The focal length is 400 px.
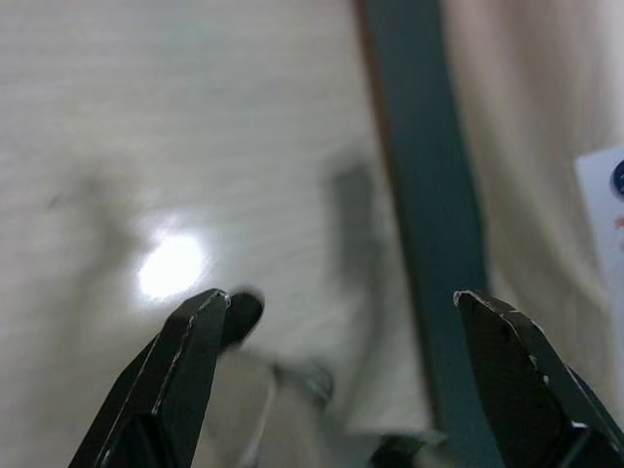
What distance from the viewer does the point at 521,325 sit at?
3.41 inches

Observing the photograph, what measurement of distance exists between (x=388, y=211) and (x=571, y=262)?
0.434 metres

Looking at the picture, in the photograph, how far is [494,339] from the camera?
92 mm

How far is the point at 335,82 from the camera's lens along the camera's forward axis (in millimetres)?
805

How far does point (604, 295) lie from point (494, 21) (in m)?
0.308

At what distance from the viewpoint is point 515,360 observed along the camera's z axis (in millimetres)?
83

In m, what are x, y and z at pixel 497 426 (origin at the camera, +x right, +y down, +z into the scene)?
(0.042, 0.043, 0.088)

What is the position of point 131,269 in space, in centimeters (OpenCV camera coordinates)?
(-28.0, 5.5, 60.9)

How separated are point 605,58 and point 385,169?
49.7cm

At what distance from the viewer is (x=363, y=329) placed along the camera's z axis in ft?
2.525

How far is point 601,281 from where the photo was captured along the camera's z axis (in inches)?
15.37

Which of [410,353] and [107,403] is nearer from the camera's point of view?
[107,403]

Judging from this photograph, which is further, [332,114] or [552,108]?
[332,114]

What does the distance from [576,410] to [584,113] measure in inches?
15.85

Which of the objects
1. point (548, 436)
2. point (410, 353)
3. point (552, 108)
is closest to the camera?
point (548, 436)

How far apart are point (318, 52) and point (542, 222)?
579 mm

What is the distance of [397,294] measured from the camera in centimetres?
79.8

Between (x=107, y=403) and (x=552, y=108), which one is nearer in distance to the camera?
(x=107, y=403)

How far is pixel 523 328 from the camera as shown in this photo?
0.085 m

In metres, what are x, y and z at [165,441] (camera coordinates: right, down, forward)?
(-0.026, 0.037, 0.070)

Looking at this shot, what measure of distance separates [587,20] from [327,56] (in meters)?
0.535

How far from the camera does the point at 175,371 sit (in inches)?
3.00

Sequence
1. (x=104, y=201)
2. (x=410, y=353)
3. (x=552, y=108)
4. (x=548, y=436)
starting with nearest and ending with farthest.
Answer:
(x=548, y=436)
(x=552, y=108)
(x=104, y=201)
(x=410, y=353)
